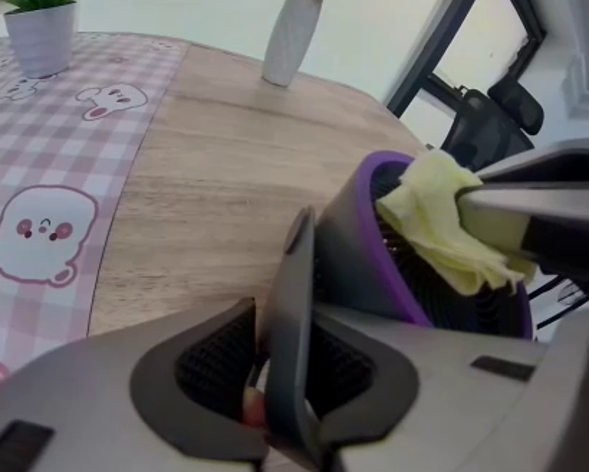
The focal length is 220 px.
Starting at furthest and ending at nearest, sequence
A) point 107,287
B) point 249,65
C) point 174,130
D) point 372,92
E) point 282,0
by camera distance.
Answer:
point 372,92 > point 282,0 > point 249,65 > point 174,130 > point 107,287

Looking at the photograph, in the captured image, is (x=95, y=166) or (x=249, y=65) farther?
(x=249, y=65)

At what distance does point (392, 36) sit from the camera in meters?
0.732

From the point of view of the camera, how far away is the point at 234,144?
20.9cm

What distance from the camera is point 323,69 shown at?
2.738ft

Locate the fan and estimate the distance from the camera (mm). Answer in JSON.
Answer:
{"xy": [358, 233], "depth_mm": 87}

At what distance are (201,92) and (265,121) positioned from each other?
102 millimetres

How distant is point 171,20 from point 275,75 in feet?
2.288

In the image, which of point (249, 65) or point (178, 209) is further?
point (249, 65)

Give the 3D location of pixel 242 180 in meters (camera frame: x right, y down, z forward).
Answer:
(-0.047, -0.050, 0.187)

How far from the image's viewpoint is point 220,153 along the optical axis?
19.3 cm

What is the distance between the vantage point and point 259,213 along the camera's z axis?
176mm

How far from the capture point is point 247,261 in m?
0.151

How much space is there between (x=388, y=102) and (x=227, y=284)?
4.275 feet

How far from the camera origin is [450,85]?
3.237 ft

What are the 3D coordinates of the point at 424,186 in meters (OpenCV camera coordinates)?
(0.066, -0.023, 0.100)

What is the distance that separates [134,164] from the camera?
14.5 cm

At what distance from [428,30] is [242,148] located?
4.148 ft
